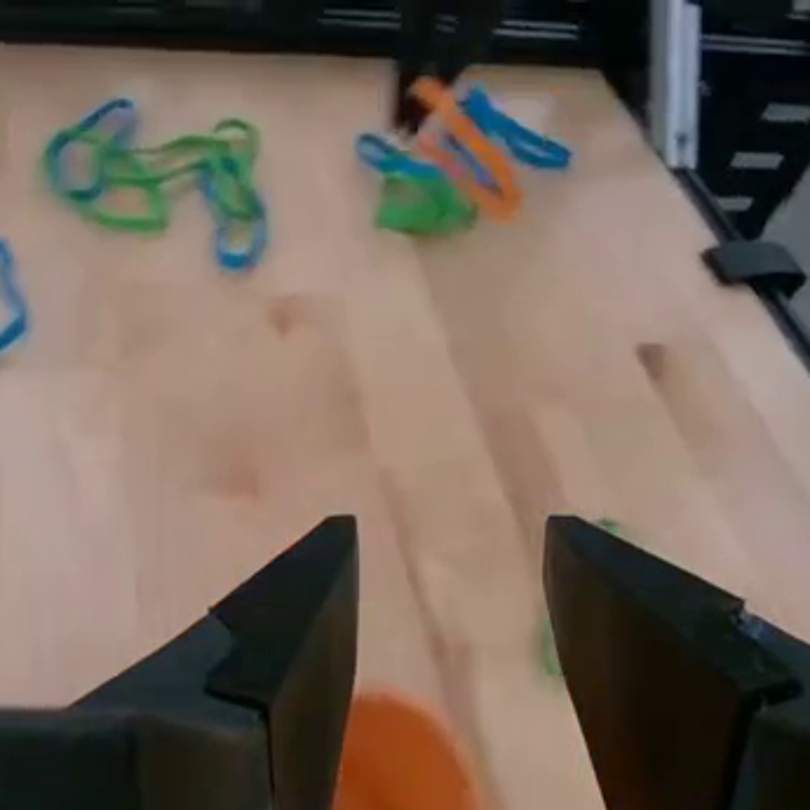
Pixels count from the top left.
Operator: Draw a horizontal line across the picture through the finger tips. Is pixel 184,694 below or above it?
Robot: below
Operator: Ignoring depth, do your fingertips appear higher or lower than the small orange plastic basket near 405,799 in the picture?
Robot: higher
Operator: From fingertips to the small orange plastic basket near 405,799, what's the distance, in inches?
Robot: roughly 4.9 inches
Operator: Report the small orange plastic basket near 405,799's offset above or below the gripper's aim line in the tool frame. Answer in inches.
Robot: down by 4.2 inches
